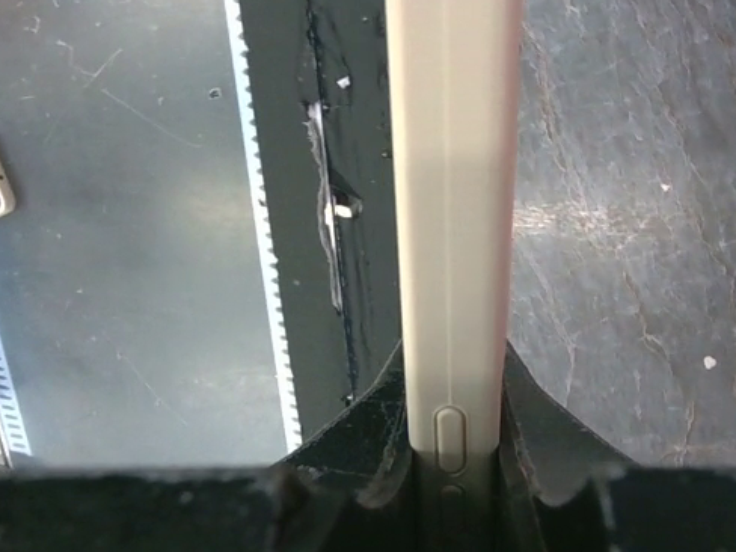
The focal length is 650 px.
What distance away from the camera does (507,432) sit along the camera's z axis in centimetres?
8.8

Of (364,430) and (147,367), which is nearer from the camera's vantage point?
(364,430)

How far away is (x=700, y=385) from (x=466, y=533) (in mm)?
300

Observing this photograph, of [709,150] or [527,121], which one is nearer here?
[709,150]

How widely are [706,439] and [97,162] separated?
0.48 meters

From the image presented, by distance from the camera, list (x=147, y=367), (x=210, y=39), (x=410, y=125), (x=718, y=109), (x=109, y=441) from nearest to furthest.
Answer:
(x=410, y=125)
(x=718, y=109)
(x=210, y=39)
(x=147, y=367)
(x=109, y=441)

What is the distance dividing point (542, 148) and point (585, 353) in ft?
0.40

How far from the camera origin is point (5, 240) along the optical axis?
633 mm

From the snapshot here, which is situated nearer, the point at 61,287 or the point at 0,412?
the point at 61,287

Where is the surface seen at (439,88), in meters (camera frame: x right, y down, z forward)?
(0.007, -0.017, 0.059)

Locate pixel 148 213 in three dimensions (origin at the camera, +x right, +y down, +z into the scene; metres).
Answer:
(-0.164, -0.048, 0.525)

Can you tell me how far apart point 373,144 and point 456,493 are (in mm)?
336

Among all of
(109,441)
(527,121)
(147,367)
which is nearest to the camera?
(527,121)

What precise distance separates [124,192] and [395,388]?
472mm

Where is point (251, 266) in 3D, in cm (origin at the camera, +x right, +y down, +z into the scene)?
(-8.1, -0.7, 48.4)

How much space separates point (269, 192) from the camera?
45.5cm

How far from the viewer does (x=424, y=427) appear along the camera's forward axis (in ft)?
0.27

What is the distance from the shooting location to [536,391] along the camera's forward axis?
0.337 ft

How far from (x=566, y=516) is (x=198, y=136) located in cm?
46.5

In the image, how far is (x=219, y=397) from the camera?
1.785 feet

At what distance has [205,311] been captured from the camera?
52.3cm

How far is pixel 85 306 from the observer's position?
601 millimetres

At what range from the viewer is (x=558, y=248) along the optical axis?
35.8cm
